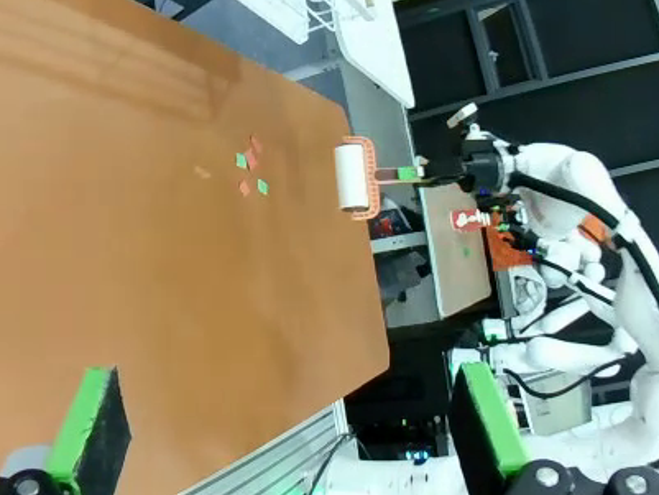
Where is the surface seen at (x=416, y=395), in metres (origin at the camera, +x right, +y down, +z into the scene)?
(0.371, 0.623, 2.450)

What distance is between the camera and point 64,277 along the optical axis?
1.704 ft

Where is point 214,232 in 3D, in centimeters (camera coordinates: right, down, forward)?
(-15.0, -1.9, 76.7)

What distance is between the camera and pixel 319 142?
1154 mm

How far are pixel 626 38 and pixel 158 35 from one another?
3822 millimetres

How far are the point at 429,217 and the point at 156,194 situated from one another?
5.290 ft

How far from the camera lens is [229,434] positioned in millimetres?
713

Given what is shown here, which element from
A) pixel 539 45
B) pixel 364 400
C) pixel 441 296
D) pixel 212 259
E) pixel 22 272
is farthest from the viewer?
pixel 539 45

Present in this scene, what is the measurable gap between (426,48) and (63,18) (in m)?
3.847

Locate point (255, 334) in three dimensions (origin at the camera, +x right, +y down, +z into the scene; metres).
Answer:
(-0.101, 0.121, 0.814)

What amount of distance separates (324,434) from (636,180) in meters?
3.353

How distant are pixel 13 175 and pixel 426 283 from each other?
6.797 feet

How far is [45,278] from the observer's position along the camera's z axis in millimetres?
495

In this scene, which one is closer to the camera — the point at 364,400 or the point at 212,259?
the point at 212,259

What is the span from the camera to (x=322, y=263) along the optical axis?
1069 millimetres

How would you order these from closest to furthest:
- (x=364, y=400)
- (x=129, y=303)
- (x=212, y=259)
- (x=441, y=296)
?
(x=129, y=303)
(x=212, y=259)
(x=441, y=296)
(x=364, y=400)

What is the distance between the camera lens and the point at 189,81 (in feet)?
2.529

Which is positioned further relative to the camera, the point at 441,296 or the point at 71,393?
the point at 441,296

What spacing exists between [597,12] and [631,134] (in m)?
0.873

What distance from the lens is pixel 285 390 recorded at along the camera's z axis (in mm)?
861

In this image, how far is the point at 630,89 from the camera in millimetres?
3602

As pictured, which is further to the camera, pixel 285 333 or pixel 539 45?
pixel 539 45

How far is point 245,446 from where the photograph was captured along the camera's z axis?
0.737 meters
